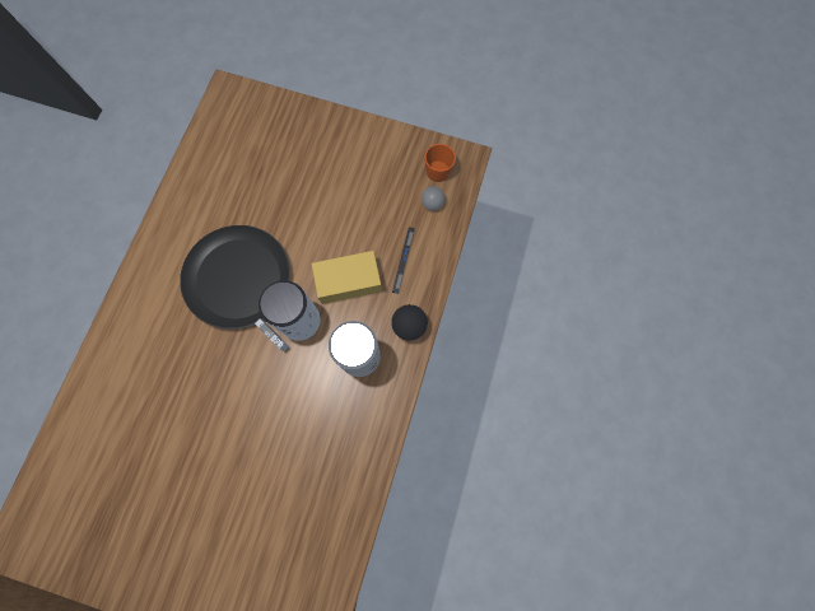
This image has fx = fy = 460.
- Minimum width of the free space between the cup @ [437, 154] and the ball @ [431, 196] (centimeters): 2.0 cm
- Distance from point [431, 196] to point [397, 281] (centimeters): 15.2 cm
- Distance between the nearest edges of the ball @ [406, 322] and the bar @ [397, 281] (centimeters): 3.2 cm
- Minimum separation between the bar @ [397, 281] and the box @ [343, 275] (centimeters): 1.7 cm
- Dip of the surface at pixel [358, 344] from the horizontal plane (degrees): 0°
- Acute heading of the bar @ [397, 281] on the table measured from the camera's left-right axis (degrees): 77°
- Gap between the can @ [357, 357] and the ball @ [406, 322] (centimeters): 3.2 cm
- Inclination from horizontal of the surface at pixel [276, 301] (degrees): 0°
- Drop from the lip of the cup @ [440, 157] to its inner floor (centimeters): 4.3 cm
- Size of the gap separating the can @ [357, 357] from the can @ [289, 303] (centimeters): 4.7 cm
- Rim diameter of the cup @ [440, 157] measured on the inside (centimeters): 4.8 cm
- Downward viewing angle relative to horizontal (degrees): 76°
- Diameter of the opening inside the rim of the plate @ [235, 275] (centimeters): 17.3 cm
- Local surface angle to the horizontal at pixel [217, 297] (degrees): 0°
